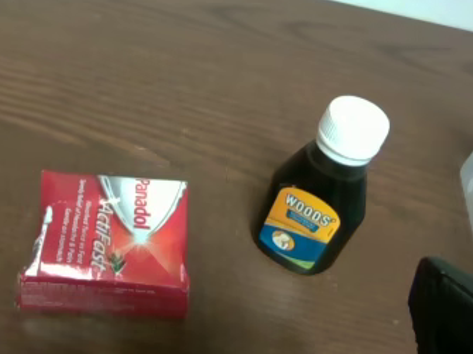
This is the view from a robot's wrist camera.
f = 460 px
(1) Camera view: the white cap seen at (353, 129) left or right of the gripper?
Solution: The lateral correction needed for the white cap seen at (353, 129) is to the right.
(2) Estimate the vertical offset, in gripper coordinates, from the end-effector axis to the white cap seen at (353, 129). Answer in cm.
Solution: The up/down offset of the white cap seen at (353, 129) from the tool axis, in the end effector's frame, is 2.5 centimetres down.
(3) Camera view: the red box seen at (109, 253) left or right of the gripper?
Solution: The lateral correction needed for the red box seen at (109, 253) is to the left.
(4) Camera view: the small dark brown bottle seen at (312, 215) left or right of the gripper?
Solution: The lateral correction needed for the small dark brown bottle seen at (312, 215) is to the right.
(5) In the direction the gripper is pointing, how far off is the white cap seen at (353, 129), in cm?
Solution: Along the gripper's pointing direction, the white cap seen at (353, 129) lies ahead of the fingertips by 12.1 centimetres.
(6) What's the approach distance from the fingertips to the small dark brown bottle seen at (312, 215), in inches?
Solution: The fingertips would come level with the small dark brown bottle seen at (312, 215) after a forward move of 5.0 inches.
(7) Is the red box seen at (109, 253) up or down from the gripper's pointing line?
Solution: In the gripper's own frame, the vertical direction toward the red box seen at (109, 253) is down.
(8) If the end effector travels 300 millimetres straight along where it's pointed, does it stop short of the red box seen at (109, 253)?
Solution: no
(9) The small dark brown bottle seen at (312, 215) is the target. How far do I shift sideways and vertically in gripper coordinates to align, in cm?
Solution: To line the gripper up with the small dark brown bottle seen at (312, 215) in its own frame, it should move 7.0 centimetres to the right and 8.0 centimetres down.
